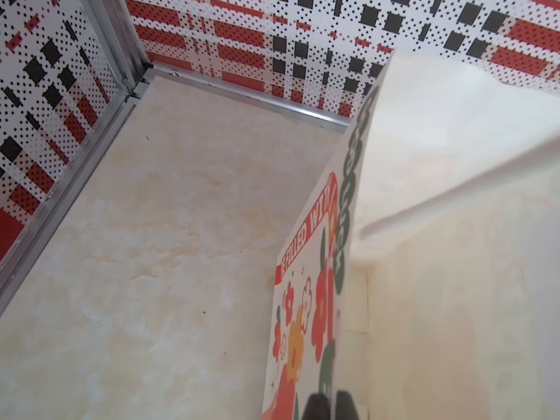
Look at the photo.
What's the distance to the surface at (98, 200) from the camera position? I need it in metres. Round it.
roughly 0.42 metres
Is the surface at (320, 60) nearer to the camera than the surface at (289, 317), or the other way round?
the surface at (289, 317)
distance from the surface at (142, 170) to the surface at (192, 227)? I need it in metres. Round it.
roughly 0.10 metres
Give me the depth of the surface at (192, 227). I need it in metres. Round it.
roughly 0.40 metres
Give me the depth of the surface at (448, 5). I need it in metres. Round it.
roughly 0.35 metres
Estimate the distance between the camera and the surface at (526, 54). I need it in metres. Round it.
roughly 0.36 metres
How far away does the surface at (142, 170) sit from the point where this was shot? I need it in metres. Round it.
roughly 0.44 metres
